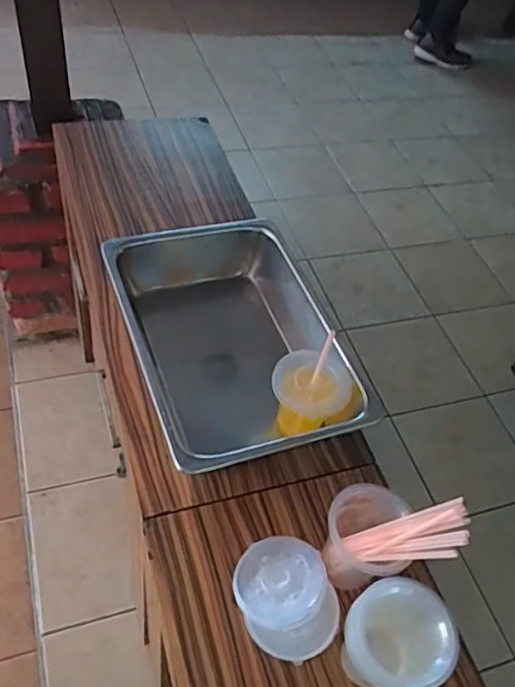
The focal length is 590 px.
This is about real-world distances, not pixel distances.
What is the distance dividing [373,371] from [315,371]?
94.6 cm

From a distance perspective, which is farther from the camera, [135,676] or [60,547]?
[60,547]

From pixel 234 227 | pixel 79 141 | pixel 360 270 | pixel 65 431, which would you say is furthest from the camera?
pixel 360 270

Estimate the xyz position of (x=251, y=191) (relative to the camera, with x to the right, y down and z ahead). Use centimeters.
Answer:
(-2.1, -51.8, 204.8)

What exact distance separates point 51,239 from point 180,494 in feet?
2.59

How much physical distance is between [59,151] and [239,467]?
675mm

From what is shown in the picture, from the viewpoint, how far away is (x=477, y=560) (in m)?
1.28

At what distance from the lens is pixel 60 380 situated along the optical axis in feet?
4.61

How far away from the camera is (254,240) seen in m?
0.88

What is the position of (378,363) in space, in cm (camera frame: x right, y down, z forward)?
(32.9, 5.4, 161.6)

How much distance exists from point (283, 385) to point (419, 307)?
114.7 cm

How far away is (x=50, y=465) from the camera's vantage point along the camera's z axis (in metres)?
1.27

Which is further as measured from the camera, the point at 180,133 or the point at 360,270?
the point at 360,270

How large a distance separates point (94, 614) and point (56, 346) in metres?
0.65

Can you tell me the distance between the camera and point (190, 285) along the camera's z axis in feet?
2.87

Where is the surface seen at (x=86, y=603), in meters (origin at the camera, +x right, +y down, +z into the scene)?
(-0.330, 0.500, 1.116)

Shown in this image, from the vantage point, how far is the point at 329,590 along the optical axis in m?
0.59

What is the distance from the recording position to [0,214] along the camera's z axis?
1178 mm

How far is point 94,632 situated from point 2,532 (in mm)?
336

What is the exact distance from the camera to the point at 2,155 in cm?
116.7

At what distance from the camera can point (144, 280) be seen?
84.6cm

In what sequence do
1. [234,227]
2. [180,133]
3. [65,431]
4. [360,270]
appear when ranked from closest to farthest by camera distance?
[234,227] → [180,133] → [65,431] → [360,270]

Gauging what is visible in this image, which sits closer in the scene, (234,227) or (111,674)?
(234,227)
